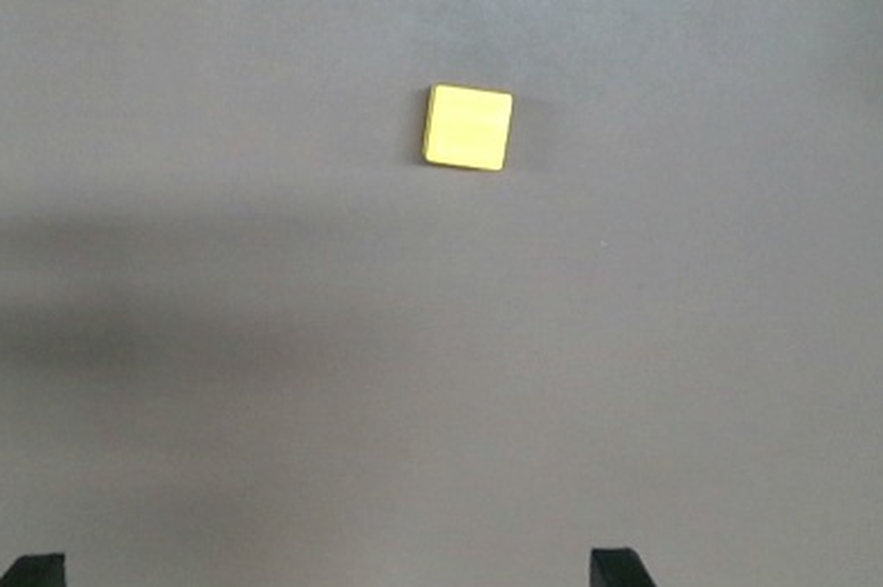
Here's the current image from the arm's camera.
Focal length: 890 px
Q: the yellow block at (466, 131) how wide
In inches, please. Number only.
A: 2.1
Q: Camera-to-yellow block at (466, 131) range, in inches? Number only.
A: 22.6
